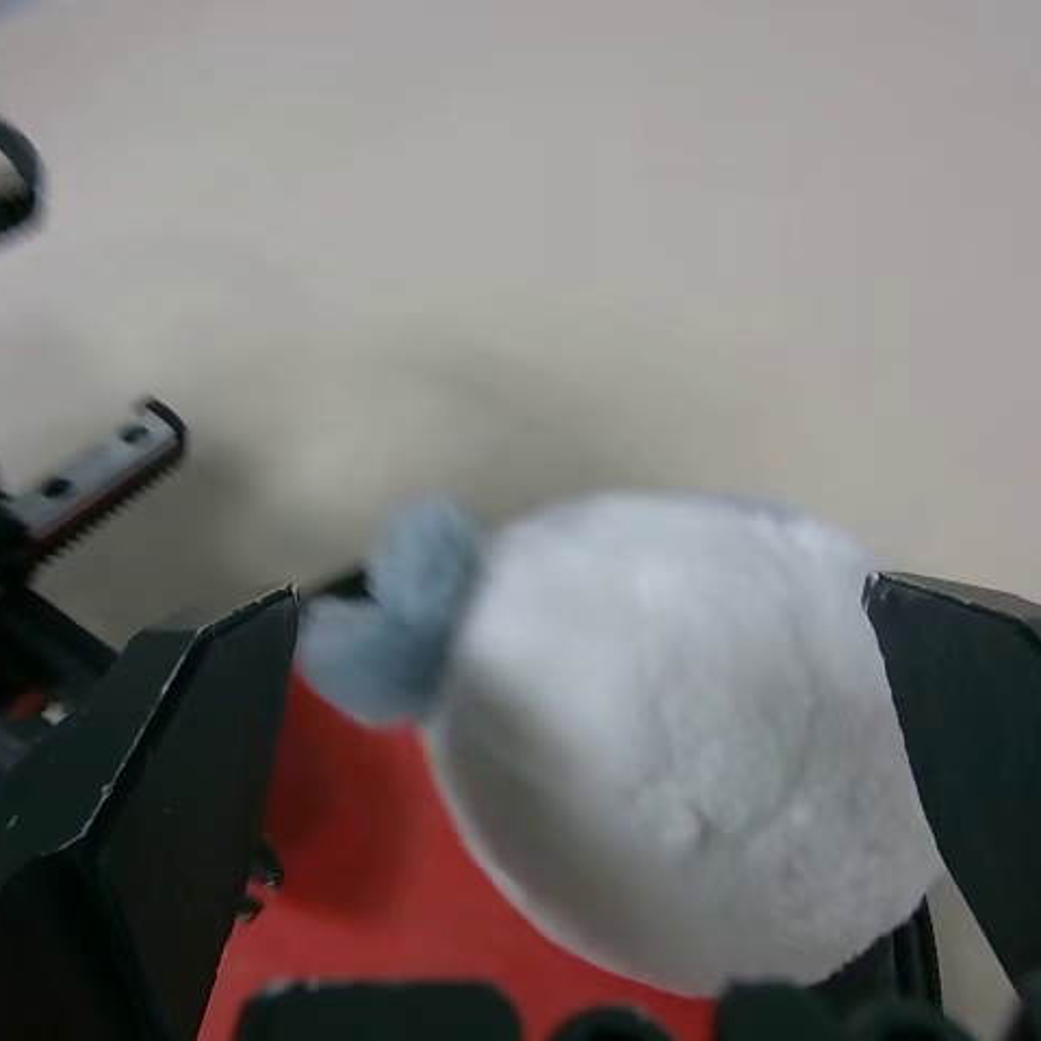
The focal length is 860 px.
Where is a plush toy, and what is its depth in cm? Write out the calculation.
Location: (638, 682)
Edges: (611, 496), (626, 975)
Apparent size = sqrt((626 - 611)^2 + (975 - 496)^2) = 479 px
Actual size: about 6.1 cm
Distance from the camera = focal length * actual size / apparent size = 860 * 6.1 / 479 = 11.0 cm
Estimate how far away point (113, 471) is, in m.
0.172
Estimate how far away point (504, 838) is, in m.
0.105
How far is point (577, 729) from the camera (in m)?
0.101
